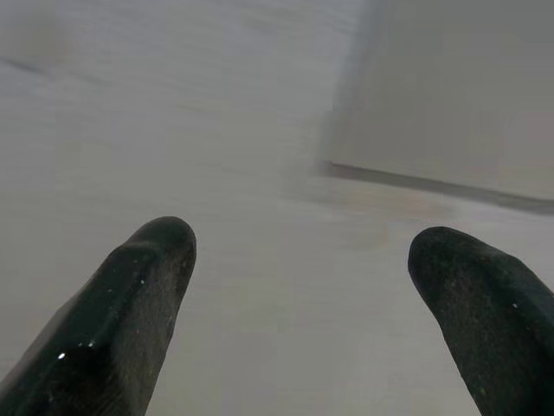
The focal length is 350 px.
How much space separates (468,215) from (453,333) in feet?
0.898

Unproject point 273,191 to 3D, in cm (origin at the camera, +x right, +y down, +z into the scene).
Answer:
(-0.7, -1.3, 28.2)

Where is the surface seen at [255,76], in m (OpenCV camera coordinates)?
(-0.019, -0.090, 0.244)

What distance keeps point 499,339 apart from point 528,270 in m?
0.016

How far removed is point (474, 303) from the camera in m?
0.074

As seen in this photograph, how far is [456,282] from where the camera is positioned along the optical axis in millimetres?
81

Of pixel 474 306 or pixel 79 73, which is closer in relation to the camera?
pixel 474 306

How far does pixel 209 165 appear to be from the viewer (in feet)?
0.868

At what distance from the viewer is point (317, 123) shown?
26.4 centimetres

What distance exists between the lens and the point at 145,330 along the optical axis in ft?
0.222

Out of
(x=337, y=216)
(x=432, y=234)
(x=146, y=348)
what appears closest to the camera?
(x=146, y=348)

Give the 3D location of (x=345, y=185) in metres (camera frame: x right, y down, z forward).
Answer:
(0.051, -0.018, 0.290)

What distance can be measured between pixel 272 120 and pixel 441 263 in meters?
0.192

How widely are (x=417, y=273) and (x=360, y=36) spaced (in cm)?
19.8

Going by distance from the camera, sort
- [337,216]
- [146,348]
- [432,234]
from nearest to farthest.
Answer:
[146,348] → [432,234] → [337,216]

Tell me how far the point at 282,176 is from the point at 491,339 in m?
0.218

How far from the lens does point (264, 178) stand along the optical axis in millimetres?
276

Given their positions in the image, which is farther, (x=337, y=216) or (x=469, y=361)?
(x=337, y=216)

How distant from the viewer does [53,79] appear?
22.5 centimetres

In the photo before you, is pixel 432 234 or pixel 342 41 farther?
pixel 342 41

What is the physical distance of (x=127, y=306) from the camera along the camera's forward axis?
6.1cm

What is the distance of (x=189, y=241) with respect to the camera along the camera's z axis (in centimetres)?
9.6
